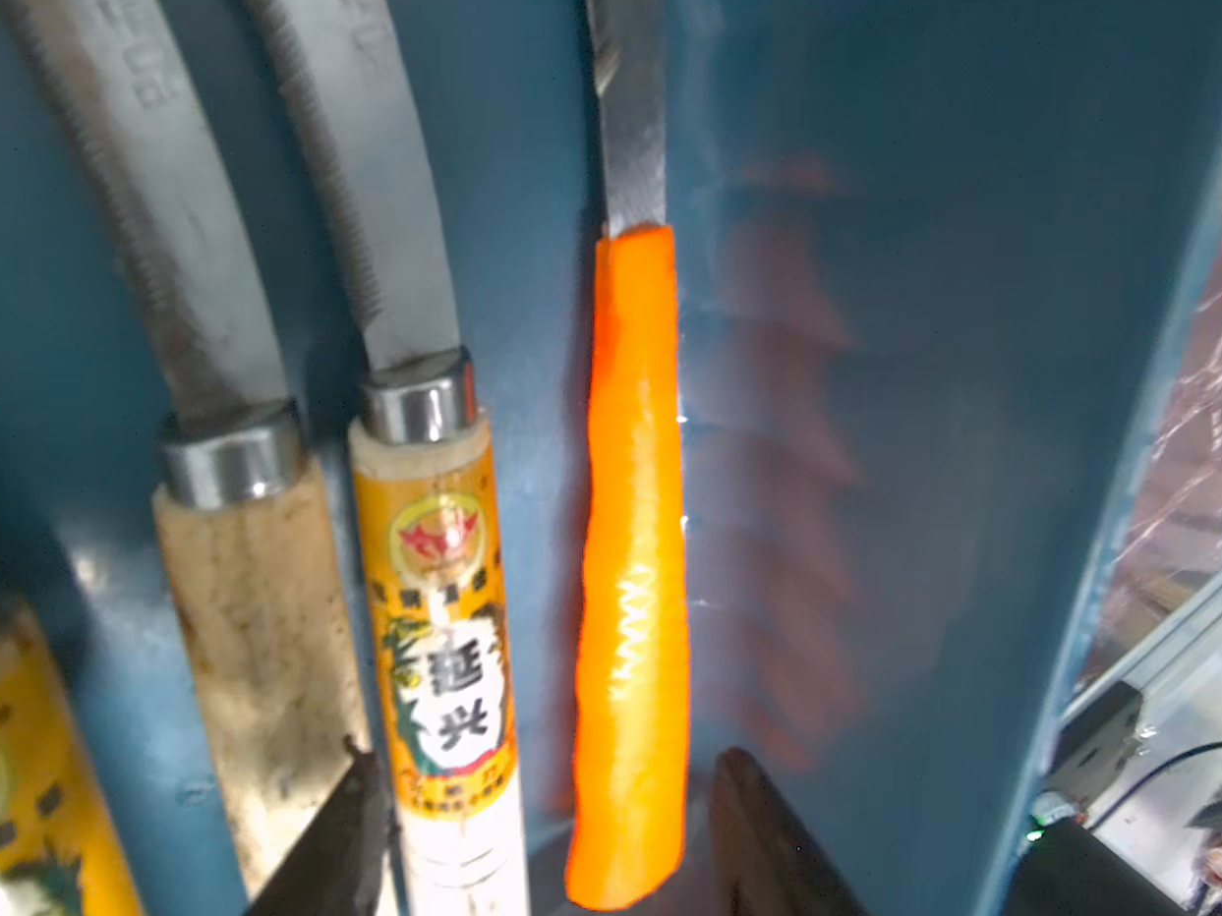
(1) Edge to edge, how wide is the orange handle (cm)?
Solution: about 2.1 centimetres
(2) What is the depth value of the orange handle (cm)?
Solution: about 13.4 centimetres
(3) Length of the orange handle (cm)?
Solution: about 14.5 centimetres
